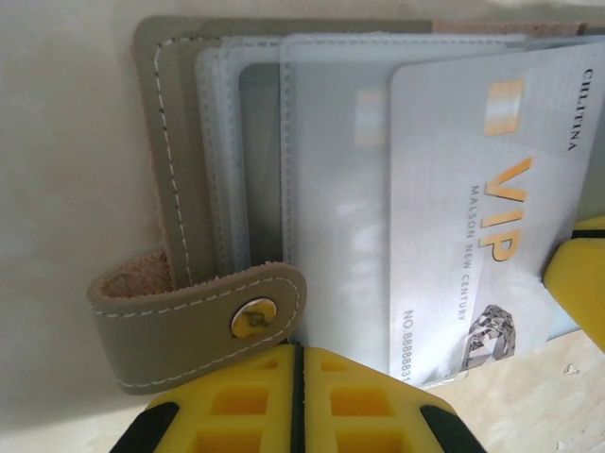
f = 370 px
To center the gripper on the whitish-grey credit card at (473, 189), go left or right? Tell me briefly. From what I can see, right.
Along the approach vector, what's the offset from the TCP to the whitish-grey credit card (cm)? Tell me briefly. Approximately 1.6 cm.
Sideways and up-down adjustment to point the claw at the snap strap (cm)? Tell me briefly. 2.0 cm left and 2.8 cm up in the gripper's frame.
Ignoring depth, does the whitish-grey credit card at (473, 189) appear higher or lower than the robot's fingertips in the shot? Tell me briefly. The whitish-grey credit card at (473, 189) is higher in the shot.
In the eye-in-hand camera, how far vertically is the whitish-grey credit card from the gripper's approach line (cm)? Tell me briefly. Approximately 4.1 cm up.
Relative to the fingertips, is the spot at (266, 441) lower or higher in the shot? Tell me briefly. The spot at (266, 441) is lower in the shot.
